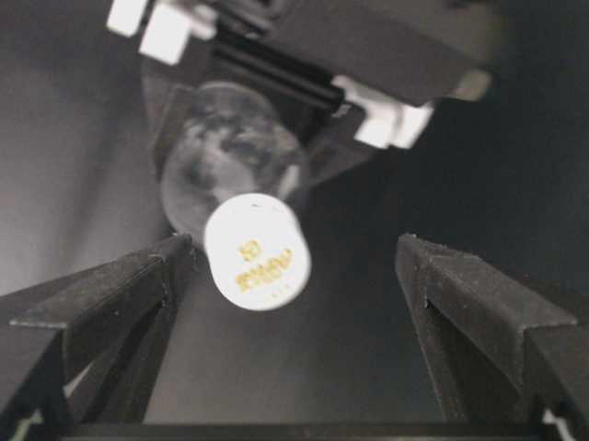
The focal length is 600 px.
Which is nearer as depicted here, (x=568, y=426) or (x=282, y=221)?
(x=568, y=426)

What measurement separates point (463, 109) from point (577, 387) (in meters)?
0.34

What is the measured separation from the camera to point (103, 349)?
0.320 feet

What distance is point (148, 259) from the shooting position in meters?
0.13

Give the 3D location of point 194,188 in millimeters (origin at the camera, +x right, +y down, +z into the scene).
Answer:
(-41, -17, 258)

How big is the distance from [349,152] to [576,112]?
209mm

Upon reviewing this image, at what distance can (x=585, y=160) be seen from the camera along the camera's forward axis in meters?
0.43

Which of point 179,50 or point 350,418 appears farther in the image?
point 350,418

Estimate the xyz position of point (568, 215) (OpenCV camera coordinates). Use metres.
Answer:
(0.205, -0.010, 0.440)

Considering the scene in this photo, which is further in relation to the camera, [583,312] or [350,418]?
[350,418]

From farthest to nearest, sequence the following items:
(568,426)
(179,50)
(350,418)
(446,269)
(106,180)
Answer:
(350,418)
(106,180)
(179,50)
(446,269)
(568,426)

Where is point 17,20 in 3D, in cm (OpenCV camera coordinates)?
(-14.8, -11.3, 32.2)

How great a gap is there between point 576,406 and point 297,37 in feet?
0.56

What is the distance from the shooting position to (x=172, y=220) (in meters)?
0.27

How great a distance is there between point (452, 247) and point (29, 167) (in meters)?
0.28

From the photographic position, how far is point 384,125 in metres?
0.29

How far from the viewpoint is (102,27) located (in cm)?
33.4

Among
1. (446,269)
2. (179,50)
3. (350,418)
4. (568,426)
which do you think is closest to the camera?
(568,426)

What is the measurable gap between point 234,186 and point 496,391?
0.16 metres

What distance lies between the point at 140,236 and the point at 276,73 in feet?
0.52

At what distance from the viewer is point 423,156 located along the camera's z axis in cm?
40.2

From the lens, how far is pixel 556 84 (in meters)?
0.40

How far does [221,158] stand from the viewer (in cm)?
25.6
